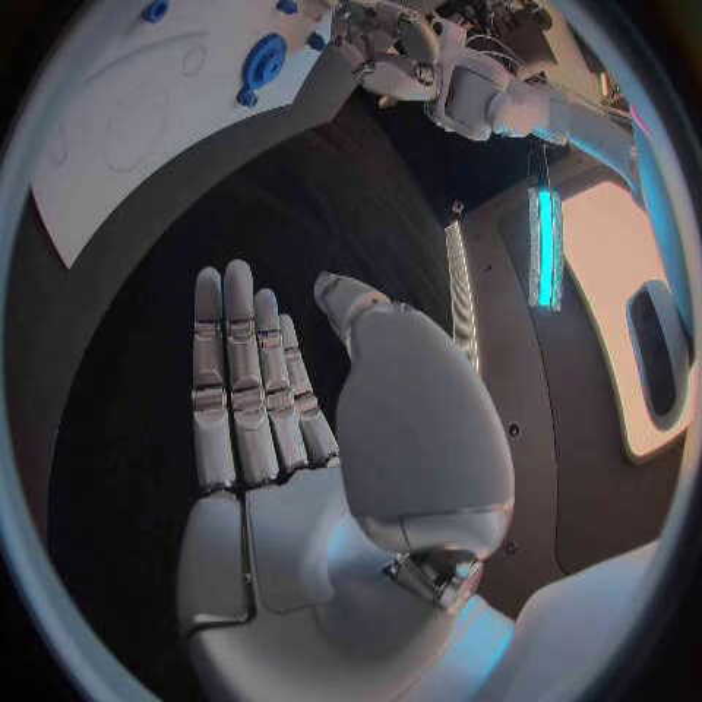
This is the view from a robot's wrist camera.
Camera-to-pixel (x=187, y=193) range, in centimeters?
18.8 cm
